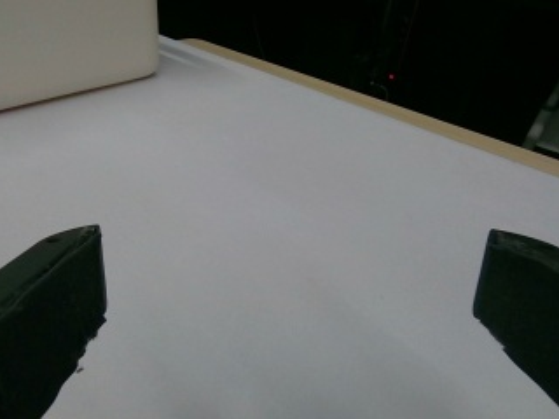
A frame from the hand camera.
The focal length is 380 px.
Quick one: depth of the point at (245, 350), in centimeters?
Close to 18.3 centimeters.
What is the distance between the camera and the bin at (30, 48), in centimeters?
Estimated at 34.4 centimeters.
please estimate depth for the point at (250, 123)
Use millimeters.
It's about 390 millimeters away.
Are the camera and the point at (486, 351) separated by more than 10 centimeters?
Yes.
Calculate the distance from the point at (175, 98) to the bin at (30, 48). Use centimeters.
Close to 14.8 centimeters.
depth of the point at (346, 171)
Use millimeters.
Close to 329 millimeters.
